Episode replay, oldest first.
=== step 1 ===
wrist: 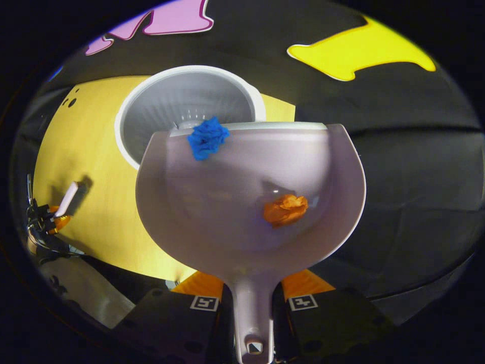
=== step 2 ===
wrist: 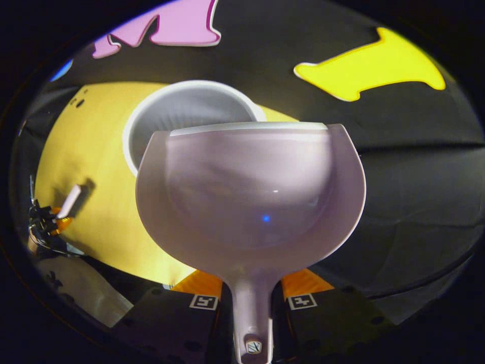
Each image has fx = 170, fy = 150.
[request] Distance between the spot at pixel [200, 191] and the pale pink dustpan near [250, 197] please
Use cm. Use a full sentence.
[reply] The spot at pixel [200, 191] and the pale pink dustpan near [250, 197] are 5.3 centimeters apart.
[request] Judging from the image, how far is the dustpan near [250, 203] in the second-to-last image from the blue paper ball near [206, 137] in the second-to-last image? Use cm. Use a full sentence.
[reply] distance from the dustpan near [250, 203] in the second-to-last image to the blue paper ball near [206, 137] in the second-to-last image is roughly 8.7 centimeters
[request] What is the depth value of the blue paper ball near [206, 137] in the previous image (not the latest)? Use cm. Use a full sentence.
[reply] The z-distance from the camera to the blue paper ball near [206, 137] in the previous image (not the latest) is 15.7 centimeters.
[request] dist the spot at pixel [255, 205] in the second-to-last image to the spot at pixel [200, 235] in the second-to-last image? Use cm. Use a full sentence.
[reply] The distance of the spot at pixel [255, 205] in the second-to-last image from the spot at pixel [200, 235] in the second-to-last image is about 6.4 centimeters.
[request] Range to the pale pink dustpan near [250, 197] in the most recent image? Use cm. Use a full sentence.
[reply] The pale pink dustpan near [250, 197] in the most recent image is at a depth of 15.7 centimeters.
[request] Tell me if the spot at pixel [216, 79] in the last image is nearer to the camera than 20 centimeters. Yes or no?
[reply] No
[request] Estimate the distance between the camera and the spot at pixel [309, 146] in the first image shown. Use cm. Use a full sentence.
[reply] In camera coordinates, the spot at pixel [309, 146] in the first image shown has a depth of 15.4 centimeters.
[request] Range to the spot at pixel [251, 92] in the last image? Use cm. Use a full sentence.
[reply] Measured from the camera, the spot at pixel [251, 92] in the last image is 37.4 centimeters away.
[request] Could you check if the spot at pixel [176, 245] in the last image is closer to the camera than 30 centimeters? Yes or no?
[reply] Yes
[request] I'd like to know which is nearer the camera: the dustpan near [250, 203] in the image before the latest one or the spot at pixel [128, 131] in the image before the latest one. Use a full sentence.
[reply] Between the dustpan near [250, 203] in the image before the latest one and the spot at pixel [128, 131] in the image before the latest one, the lens is nearest to the dustpan near [250, 203] in the image before the latest one.
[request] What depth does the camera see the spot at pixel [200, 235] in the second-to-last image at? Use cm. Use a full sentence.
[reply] From where the picture was taken, the spot at pixel [200, 235] in the second-to-last image is about 14.7 centimeters away.
